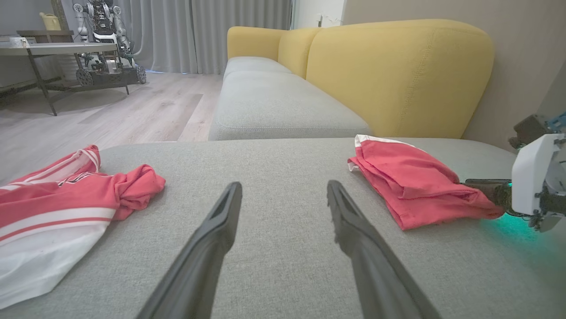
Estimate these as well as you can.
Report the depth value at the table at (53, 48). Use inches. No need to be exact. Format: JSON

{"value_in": 56}

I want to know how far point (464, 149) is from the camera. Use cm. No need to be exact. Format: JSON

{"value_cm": 53}

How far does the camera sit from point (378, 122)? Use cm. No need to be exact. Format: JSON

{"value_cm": 80}

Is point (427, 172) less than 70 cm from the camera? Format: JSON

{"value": true}

